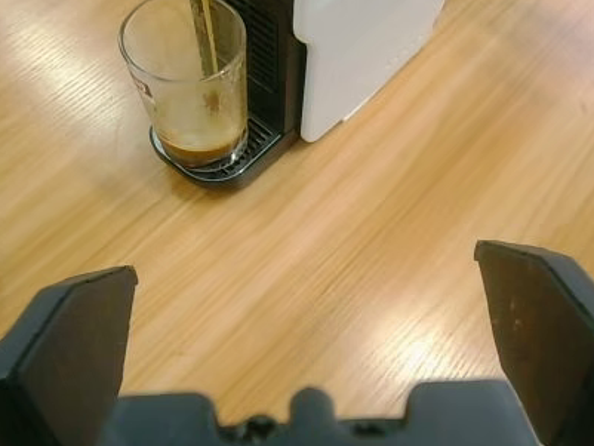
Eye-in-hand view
<question>Please estimate how far the spot at [535, 282] lies from the coffee at pixel [200, 154].</question>
<answer>approx. 26.0 cm</answer>
<question>I want to know how far the coffee at pixel [200, 154] is from the camera.</question>
<answer>approx. 31.7 cm</answer>
<question>is the spot at [535, 282] further away than 6.3 cm from cam
(yes/no)</question>
<answer>yes</answer>
<question>the spot at [375, 274] vs the spot at [568, 55], which is further away</question>
<answer>the spot at [568, 55]</answer>
<question>How far does the camera sit from the spot at [507, 334]?</question>
<answer>approx. 10.1 cm</answer>
<question>Would you say the spot at [470, 288] lies more than 70 cm from where the camera is? (yes/no)</question>
<answer>no</answer>
<question>Which one's further back, the spot at [217, 338] or the spot at [585, 307]?</question>
<answer>the spot at [217, 338]</answer>
